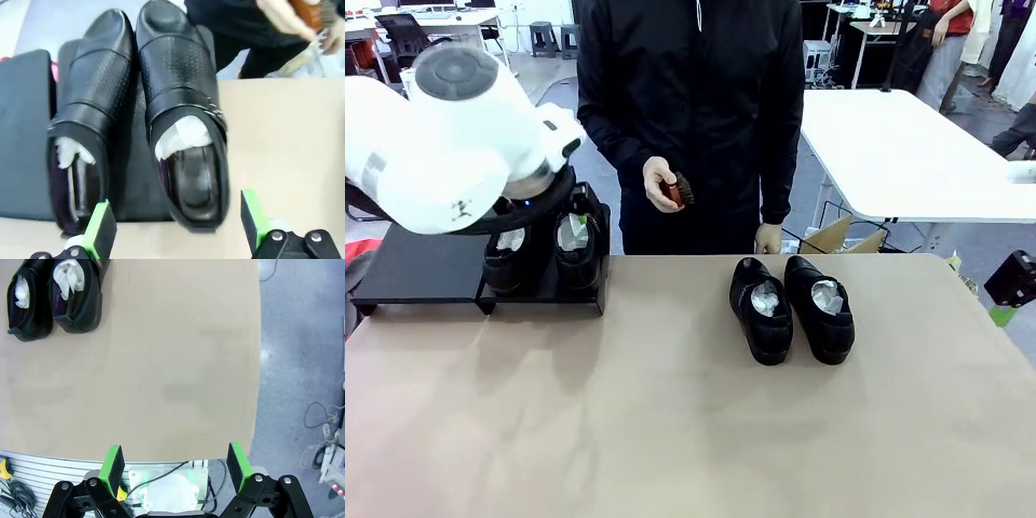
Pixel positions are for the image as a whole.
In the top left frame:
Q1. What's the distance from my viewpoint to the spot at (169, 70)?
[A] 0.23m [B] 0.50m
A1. [A]

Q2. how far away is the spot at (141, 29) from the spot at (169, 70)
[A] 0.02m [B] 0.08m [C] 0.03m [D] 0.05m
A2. [B]

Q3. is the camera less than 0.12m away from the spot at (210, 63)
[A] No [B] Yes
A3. [A]

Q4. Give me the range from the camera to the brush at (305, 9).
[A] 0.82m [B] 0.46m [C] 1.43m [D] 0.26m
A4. [D]

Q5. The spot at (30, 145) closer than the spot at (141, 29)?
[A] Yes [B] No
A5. [B]

